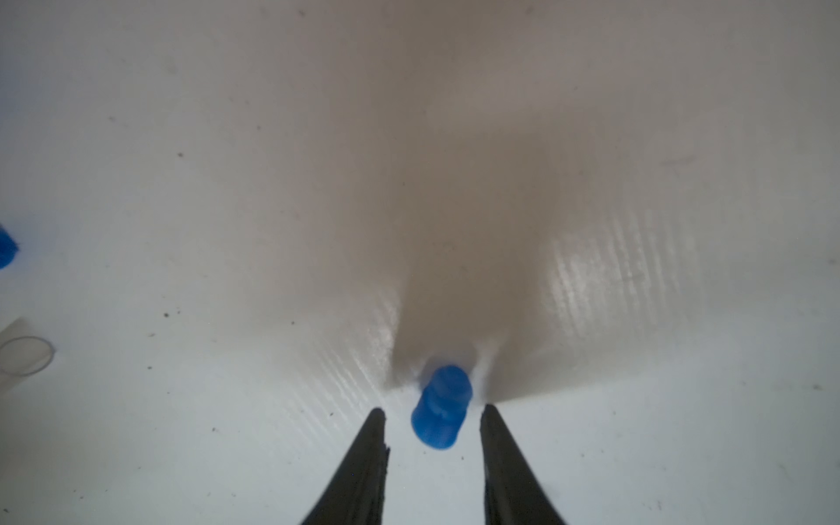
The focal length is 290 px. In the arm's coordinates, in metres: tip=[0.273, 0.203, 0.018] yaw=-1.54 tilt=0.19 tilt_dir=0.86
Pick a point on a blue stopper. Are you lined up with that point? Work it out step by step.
Blue stopper: at (444, 399)
Where the gripper would land: (428, 425)
Error right in the image: about 0.005 m
Error up in the image: about 0.010 m
Image right, in the arm's axes = (cos(yaw), sin(yaw)) = (cos(-1.54), sin(-1.54)) = (0.031, -1.000)
Image up, in the arm's axes = (-sin(yaw), cos(yaw)) = (1.000, 0.031)
Move = error right * image right + error up * image up = 0.005 * (0.031, -1.000) + 0.010 * (1.000, 0.031) = (0.010, -0.005) m
New position = tip + move = (0.273, 0.203) + (0.010, -0.005) = (0.283, 0.198) m
Length of the move = sqrt(0.010^2 + (-0.005)^2) = 0.011 m
Lined up (within 0.02 m)? 0.011 < 0.02, so yes
